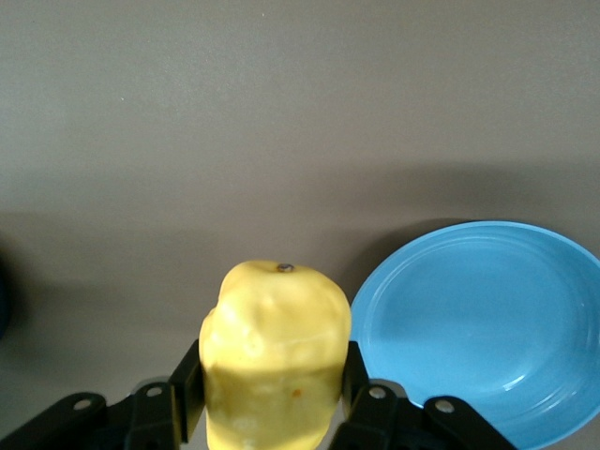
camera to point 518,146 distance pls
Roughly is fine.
approx. 25 centimeters
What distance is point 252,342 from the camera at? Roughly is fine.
approx. 12 centimeters
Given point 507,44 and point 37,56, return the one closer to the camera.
point 507,44
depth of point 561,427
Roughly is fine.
approx. 27 centimeters
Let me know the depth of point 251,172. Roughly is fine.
approx. 27 centimeters
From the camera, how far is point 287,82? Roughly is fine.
approx. 25 centimeters
